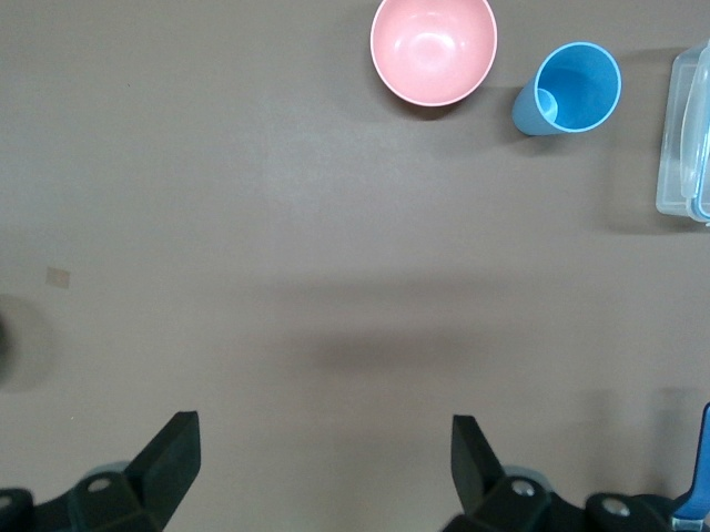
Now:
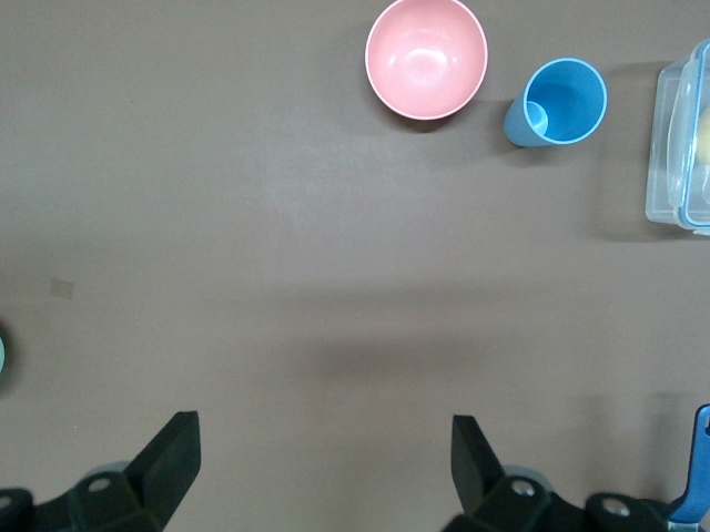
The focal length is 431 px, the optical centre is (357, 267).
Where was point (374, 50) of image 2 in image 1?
[379, 33]
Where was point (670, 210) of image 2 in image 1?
[682, 201]
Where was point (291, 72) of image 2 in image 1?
[293, 56]
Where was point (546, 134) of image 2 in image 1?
[556, 122]
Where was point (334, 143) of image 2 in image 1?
[337, 130]
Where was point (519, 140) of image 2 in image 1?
[528, 128]
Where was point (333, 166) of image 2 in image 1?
[336, 154]
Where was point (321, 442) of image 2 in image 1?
[321, 436]
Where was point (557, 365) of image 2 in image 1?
[563, 359]
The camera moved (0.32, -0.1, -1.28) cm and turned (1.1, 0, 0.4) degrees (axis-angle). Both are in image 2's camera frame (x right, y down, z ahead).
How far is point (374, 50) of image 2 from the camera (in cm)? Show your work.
Match in image 1: (379, 33)
Lens distortion: small
Corrected for the turn = (379, 33) rotated by (-1.1, 0, -0.4) degrees = (377, 43)
Parallax in y = 43 − 50 = -7 px, too small to triangulate
Estimated depth ≈ 48.9 cm
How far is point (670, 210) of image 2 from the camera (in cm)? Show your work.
Match in image 1: (682, 201)
Lens distortion: small
Corrected for the turn = (682, 201) rotated by (-1.1, 0, -0.4) degrees = (681, 207)
Parallax in x = 681 − 670 = 11 px
Pixels from centre = 681 − 357 = 324 px
Depth = (focal length × move right − pixels from centre × move ahead) / parallax = (431 × 0.32 − 324 × (-1.28)) / 11 = (137.92 − (-414.72)) / 11 = 552.64 / 11 = 50.2 cm
